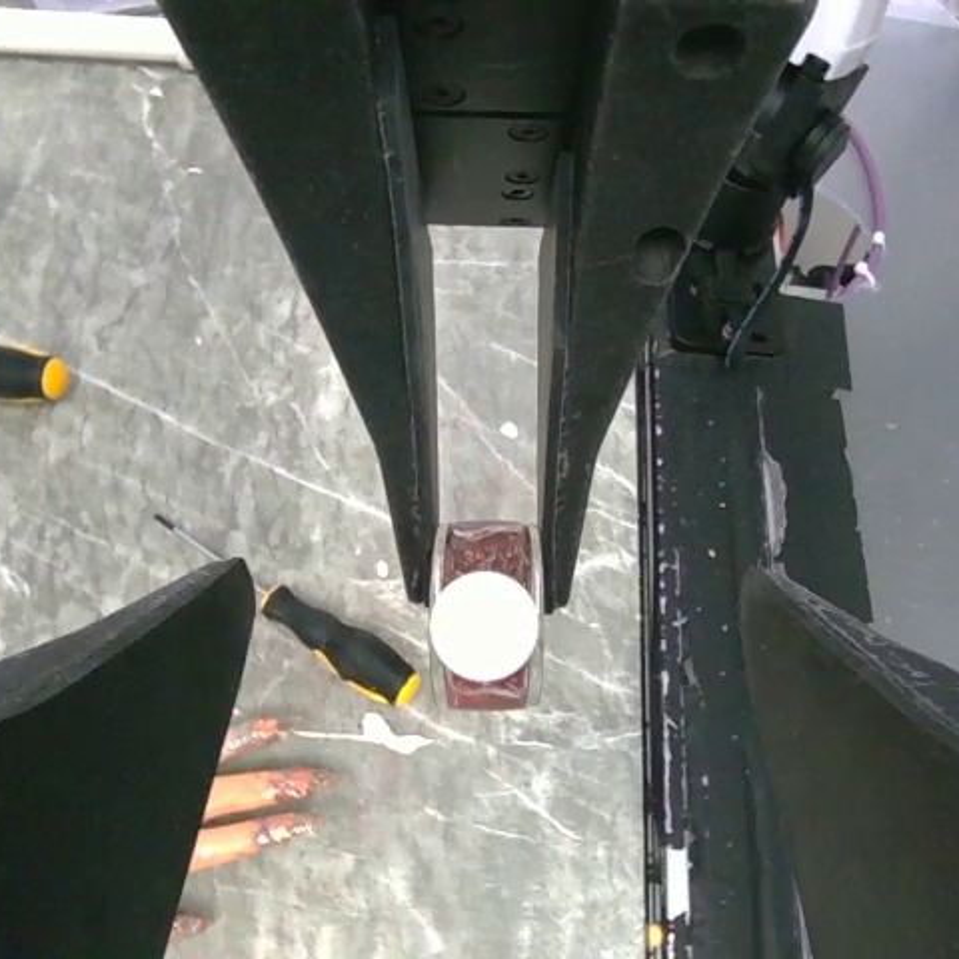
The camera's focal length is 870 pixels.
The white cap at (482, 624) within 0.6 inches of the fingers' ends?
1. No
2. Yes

1. No

